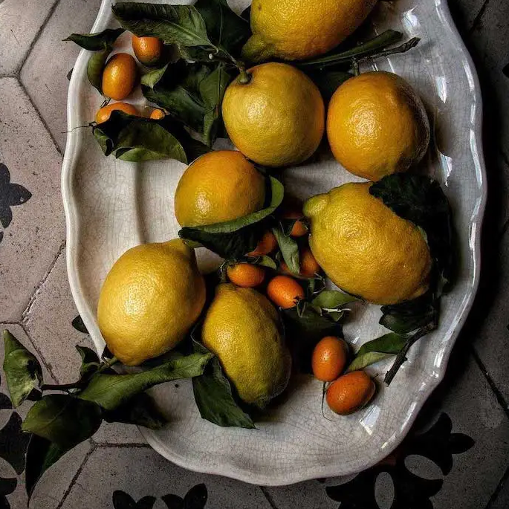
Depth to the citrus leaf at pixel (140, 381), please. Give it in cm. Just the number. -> 50.0
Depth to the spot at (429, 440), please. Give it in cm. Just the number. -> 60.9
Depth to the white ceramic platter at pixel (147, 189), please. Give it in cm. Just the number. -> 55.9
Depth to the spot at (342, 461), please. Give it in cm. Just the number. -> 54.7
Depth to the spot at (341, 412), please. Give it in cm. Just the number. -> 53.9
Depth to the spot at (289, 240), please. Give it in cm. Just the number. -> 51.4
